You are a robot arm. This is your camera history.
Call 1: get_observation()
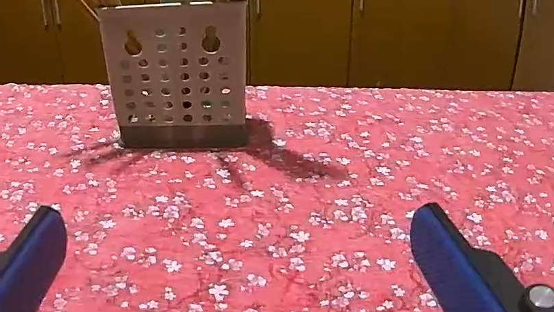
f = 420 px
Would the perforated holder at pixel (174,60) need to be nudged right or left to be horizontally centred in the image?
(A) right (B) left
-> (A)
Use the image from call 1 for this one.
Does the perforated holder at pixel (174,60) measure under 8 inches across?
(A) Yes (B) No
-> (A)
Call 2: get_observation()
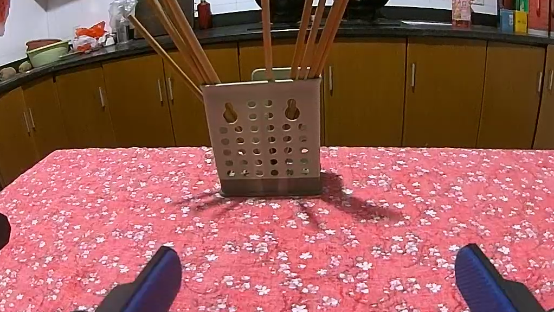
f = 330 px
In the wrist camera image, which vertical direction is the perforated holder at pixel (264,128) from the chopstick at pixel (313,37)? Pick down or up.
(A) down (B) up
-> (A)
